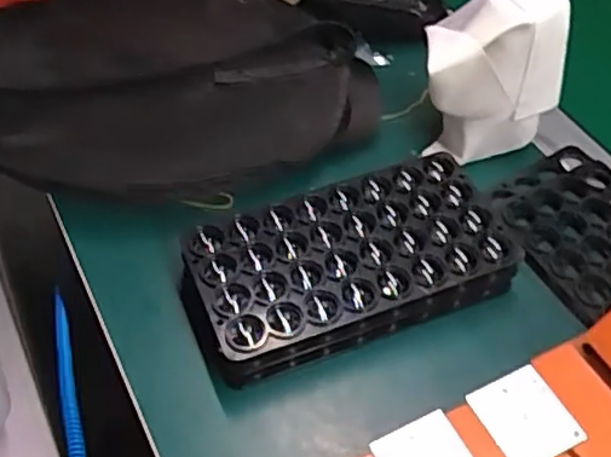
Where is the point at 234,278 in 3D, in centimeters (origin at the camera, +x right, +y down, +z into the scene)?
(-4.3, 3.0, 45.1)

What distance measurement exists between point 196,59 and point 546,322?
31.6 centimetres

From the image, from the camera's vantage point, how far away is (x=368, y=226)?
0.472 m

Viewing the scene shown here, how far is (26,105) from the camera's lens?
0.538m

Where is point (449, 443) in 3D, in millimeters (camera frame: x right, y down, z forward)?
(74, 111, 393)

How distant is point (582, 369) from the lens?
419 mm

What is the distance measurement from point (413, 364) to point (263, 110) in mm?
215

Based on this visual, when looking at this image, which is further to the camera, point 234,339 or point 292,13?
point 292,13

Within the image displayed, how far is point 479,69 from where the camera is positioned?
49.6cm

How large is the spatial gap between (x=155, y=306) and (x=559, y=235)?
273 millimetres

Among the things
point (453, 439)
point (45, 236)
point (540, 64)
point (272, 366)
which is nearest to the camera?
point (453, 439)

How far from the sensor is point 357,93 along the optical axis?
569 mm

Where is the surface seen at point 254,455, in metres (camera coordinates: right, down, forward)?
(-0.029, 0.128, 0.425)

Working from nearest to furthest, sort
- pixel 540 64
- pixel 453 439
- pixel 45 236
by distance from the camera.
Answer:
pixel 453 439 < pixel 540 64 < pixel 45 236

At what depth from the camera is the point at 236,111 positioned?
1.812 ft

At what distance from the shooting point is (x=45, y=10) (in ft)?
1.987

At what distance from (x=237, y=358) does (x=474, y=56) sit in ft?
0.811

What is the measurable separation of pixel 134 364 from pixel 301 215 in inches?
5.49

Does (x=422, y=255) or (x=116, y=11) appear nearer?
(x=422, y=255)

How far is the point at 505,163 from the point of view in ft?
1.841

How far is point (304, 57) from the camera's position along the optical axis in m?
0.567

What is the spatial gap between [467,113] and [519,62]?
4.9cm

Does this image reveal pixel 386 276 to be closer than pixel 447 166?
Yes
